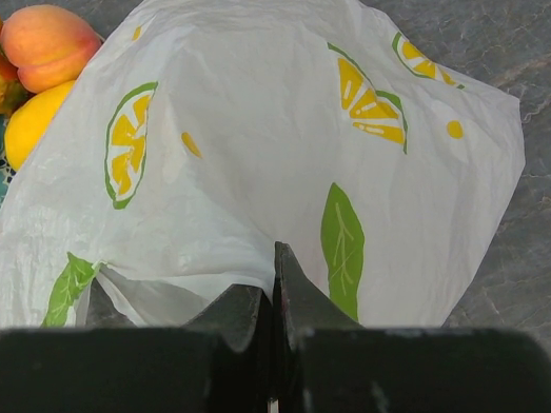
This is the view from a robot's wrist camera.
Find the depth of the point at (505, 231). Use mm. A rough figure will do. 333
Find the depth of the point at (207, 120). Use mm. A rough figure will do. 178
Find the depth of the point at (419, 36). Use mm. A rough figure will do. 367
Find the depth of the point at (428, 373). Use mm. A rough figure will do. 33
